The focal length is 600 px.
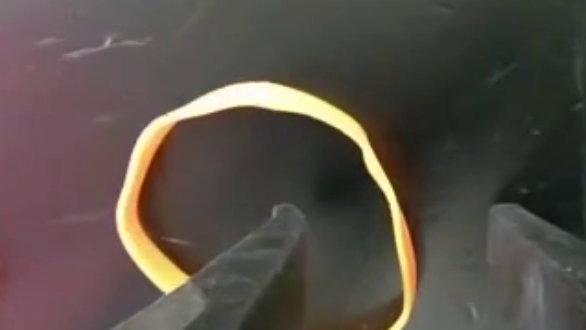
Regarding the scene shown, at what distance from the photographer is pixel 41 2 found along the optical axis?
123 millimetres

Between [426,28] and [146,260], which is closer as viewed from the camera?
[426,28]

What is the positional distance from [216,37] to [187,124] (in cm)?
1.9

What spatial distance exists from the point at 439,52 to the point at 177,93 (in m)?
0.052

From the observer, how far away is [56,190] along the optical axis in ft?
0.451

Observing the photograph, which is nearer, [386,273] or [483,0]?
[483,0]

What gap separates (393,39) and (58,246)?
0.297 feet

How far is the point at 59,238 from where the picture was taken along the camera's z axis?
0.142 meters

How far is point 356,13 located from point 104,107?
5.7cm

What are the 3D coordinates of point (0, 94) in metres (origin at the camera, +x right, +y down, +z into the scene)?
(-0.063, -0.015, 0.134)

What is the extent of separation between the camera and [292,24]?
0.353 feet

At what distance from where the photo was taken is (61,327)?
0.150m

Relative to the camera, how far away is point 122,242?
0.136 m

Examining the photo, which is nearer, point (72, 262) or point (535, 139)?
point (535, 139)

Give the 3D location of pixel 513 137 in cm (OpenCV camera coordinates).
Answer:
(3.8, -0.5, 10.1)

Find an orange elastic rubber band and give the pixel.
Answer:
(137, 196)

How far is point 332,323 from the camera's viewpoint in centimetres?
12.5

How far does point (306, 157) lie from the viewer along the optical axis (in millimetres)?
115
